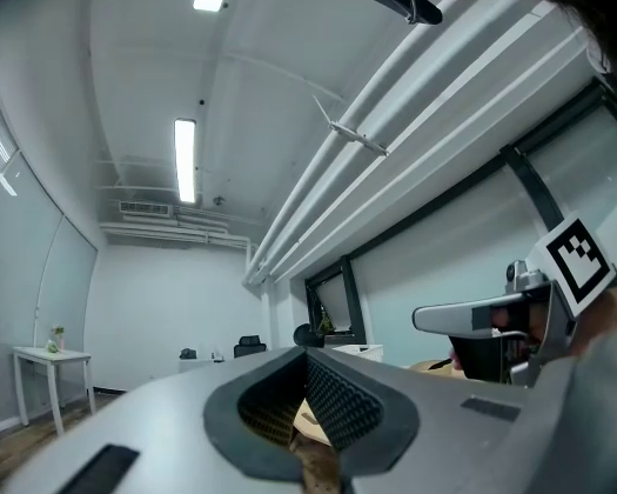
What is the distance between the camera and the point at column 155, row 264? Round it. Don't use digits.
=> two hundred fifty-six centimetres
What's the depth of the point at column 437, row 345 in this frame? Round it. Don't use digits.
=> one hundred three centimetres
Depth reading at the point at column 174, row 229? Round it. Don't use digits.
=> two hundred fifty-seven centimetres
From this vantage point, how far off is the point at column 277, row 158? Round it. Don't use digits.
=> two hundred forty-two centimetres
distance from camera to the point at column 341, row 326? Round it. Don't use digits.
=> two hundred thirty-two centimetres
Determine whether the point at column 165, row 248 is located at a distance greater than 100 centimetres from the camera. (yes/no)
=> yes
